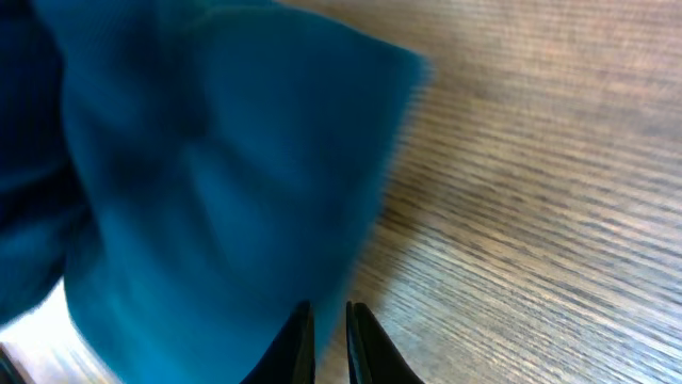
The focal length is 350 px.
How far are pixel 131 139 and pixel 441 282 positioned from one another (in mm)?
166

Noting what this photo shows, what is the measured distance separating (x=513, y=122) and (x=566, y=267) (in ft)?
0.148

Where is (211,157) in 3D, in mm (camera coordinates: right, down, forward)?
(-58, -16, 158)

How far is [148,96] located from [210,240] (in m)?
0.078

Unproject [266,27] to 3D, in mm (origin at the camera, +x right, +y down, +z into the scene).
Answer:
(-28, -65, 137)

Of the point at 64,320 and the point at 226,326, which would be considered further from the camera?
the point at 64,320

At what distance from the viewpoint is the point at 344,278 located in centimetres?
13.8

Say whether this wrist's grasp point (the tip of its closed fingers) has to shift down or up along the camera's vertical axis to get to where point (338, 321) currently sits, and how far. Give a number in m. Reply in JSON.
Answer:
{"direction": "down", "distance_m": 0.019}

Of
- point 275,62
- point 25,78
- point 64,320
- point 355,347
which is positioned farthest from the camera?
point 64,320

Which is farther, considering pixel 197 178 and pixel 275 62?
pixel 197 178

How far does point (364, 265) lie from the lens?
0.135 meters

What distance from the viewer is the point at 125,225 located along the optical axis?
19.0 cm

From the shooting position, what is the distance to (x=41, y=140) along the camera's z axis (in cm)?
18.4

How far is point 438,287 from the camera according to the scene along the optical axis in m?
0.121

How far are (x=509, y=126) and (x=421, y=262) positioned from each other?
0.177 feet

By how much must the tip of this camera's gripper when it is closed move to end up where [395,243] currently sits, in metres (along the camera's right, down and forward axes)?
(0.022, -0.016, 0.032)

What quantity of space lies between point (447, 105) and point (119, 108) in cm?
16.3

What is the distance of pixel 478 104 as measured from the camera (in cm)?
10.7

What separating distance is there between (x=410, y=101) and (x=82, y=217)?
0.652 feet

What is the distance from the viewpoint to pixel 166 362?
0.642 ft

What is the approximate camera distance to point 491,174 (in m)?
0.107

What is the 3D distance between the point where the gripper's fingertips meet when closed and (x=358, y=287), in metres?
0.044

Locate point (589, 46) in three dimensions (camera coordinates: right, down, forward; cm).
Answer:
(6.7, -3.8, 9.1)

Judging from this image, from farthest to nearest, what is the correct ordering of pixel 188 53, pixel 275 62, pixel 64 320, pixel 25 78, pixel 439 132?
pixel 64 320
pixel 25 78
pixel 188 53
pixel 275 62
pixel 439 132

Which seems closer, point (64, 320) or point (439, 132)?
point (439, 132)

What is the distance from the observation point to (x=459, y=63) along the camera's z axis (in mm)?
108

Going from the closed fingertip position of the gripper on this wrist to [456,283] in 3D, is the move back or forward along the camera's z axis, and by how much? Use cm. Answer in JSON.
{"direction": "forward", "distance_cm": 2.3}
